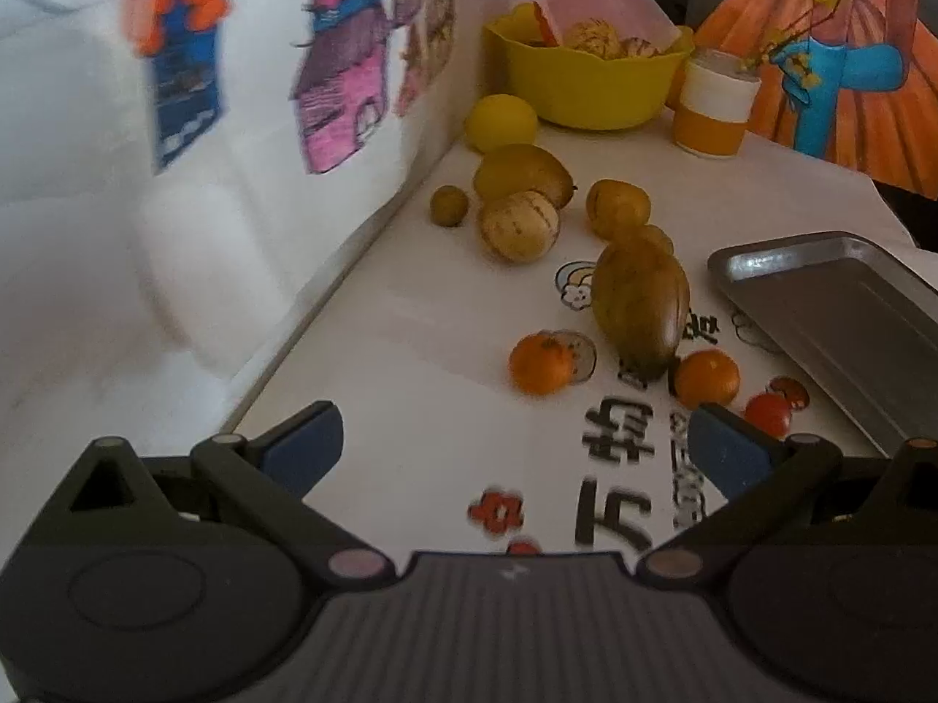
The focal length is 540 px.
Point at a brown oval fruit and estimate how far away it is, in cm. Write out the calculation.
Location: (520, 225)
Edges: (484, 242), (557, 214)
Apparent span = sqrt((557 - 484)^2 + (242 - 214)^2) = 78 px
Real span: about 4.7 cm
Distance from the camera = focal length * real span / apparent span = 540 * 4.7 / 78 = 32.5 cm
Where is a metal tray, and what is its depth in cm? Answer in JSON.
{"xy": [866, 327], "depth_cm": 32.1}
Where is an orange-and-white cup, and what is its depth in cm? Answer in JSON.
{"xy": [712, 116], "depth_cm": 50.7}
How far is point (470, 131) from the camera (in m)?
0.45
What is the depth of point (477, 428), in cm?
23.1
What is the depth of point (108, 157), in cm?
12.0
